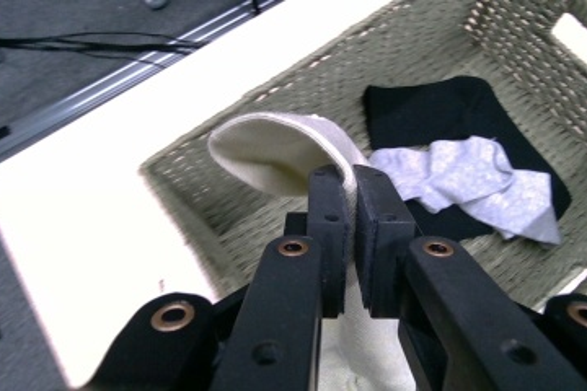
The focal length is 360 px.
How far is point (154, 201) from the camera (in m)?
0.375
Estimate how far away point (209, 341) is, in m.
0.061
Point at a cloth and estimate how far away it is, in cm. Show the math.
Pixel: (462, 175)
Opposite edges: (383, 149), (551, 207)
Size in the image = sqrt((551 - 383)**2 + (207 - 149)**2) = 178 px
Actual size ~ 17.1 cm
Distance from the camera = focal length * actual size / size in the image = 360 * 17.1 / 178 = 34.6 cm
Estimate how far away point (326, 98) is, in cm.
35.1
